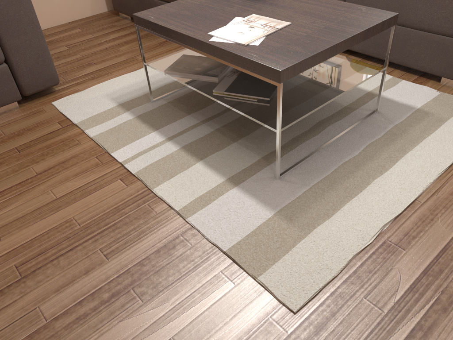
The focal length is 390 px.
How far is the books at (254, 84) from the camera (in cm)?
205.5
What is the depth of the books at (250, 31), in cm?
187.8
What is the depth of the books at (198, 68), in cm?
226.6
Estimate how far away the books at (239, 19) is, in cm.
188.0
